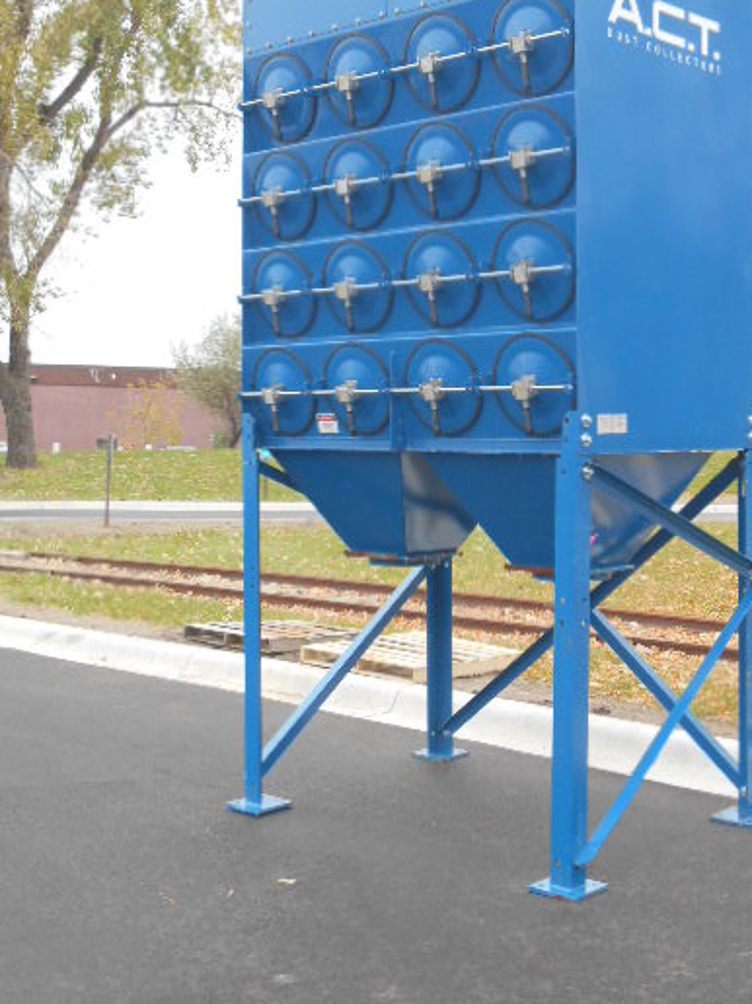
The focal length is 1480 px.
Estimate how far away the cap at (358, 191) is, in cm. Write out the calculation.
Opposite edges: (358, 140), (358, 230)
Actual size ~ 37.8 cm
Apparent size = 230 - 140 = 90 px
Depth = focal length * actual size / apparent size = 1480 * 37.8 / 90 = 621.6 cm
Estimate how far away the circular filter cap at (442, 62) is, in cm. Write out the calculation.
Opposite edges: (442, 12), (442, 112)
Actual size ~ 39.9 cm
Apparent size = 112 - 12 = 100 px
Depth = focal length * actual size / apparent size = 1480 * 39.9 / 100 = 590.5 cm
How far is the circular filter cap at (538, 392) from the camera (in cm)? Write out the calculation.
Opposite edges: (532, 333), (532, 437)
Actual size ~ 39.1 cm
Apparent size = 437 - 333 = 104 px
Depth = focal length * actual size / apparent size = 1480 * 39.1 / 104 = 556.4 cm
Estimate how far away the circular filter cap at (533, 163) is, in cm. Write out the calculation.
Opposite edges: (533, 105), (533, 208)
Actual size ~ 39.0 cm
Apparent size = 208 - 105 = 103 px
Depth = focal length * actual size / apparent size = 1480 * 39.0 / 103 = 560.4 cm
